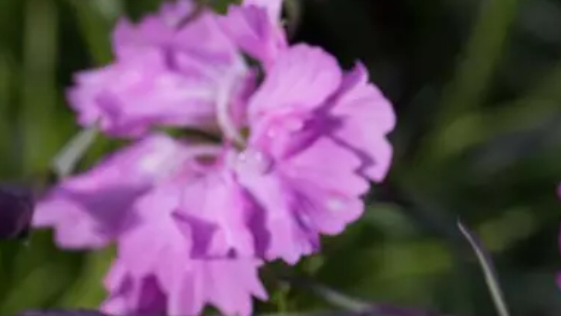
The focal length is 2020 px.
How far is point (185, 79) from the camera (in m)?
0.203
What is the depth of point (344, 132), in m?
0.198
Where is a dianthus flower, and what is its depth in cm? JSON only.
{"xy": [226, 161], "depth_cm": 20.2}
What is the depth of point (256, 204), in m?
0.197
